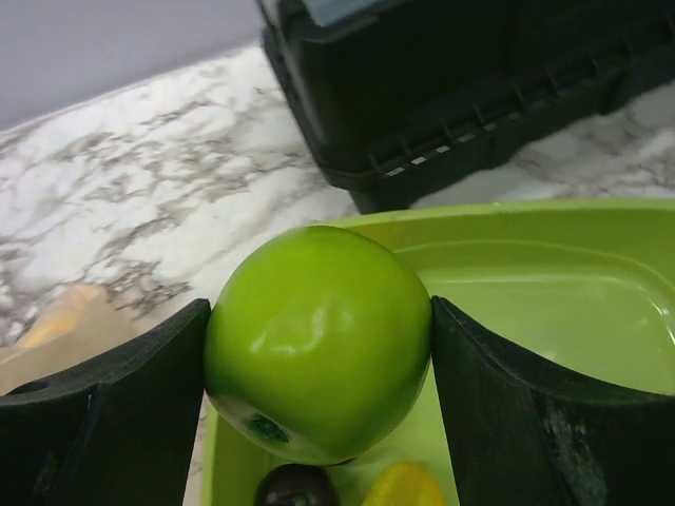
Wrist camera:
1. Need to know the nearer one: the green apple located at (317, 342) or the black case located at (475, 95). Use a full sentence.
Between the green apple located at (317, 342) and the black case located at (475, 95), the one closer to the camera is the green apple.
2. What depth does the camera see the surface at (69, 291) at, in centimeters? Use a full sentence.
Relative to the camera, the surface at (69, 291) sits at a depth of 45.4 cm.
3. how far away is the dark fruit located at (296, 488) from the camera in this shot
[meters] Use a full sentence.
The dark fruit located at (296, 488) lies at roughly 0.275 m from the camera.
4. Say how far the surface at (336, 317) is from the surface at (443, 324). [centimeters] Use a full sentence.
Between the surface at (336, 317) and the surface at (443, 324), the distance is 3.4 cm.
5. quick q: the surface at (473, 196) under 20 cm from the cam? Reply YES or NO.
NO
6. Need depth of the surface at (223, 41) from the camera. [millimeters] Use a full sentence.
In camera coordinates, the surface at (223, 41) has a depth of 553 mm.
